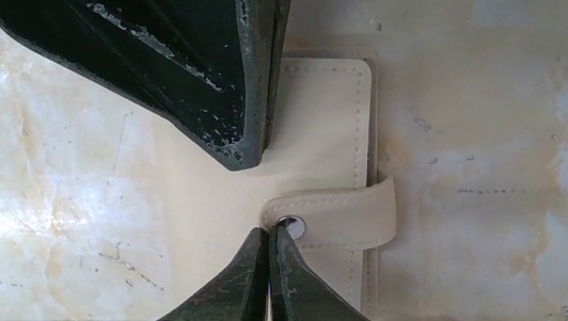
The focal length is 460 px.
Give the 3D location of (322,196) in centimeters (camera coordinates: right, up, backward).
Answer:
(1.2, -1.2, -14.7)

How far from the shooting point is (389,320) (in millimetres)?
176

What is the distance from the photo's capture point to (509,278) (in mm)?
161

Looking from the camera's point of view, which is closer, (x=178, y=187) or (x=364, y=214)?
(x=364, y=214)

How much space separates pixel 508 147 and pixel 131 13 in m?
0.12

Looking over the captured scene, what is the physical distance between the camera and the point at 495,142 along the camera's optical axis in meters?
0.15

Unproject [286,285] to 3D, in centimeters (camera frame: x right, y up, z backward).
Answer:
(0.1, -2.6, -9.4)

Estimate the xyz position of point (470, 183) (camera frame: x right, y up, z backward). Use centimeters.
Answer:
(6.3, -0.8, -15.6)

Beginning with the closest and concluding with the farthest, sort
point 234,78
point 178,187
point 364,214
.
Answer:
point 234,78 → point 364,214 → point 178,187

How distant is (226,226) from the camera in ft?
0.54

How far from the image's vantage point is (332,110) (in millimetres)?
145

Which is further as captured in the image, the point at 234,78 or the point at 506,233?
the point at 506,233

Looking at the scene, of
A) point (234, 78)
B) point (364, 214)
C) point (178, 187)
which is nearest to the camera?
point (234, 78)

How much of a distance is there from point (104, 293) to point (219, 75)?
13.7 centimetres

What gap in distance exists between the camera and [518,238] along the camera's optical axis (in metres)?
0.16

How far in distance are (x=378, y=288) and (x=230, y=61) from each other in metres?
0.11

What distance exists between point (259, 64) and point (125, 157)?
0.10 meters

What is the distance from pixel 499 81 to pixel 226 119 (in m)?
0.09

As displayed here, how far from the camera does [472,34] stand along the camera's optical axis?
144 mm

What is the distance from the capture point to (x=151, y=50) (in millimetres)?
112

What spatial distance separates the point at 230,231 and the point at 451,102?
8.7cm

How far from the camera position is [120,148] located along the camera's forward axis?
0.18 m

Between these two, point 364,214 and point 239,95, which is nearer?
point 239,95
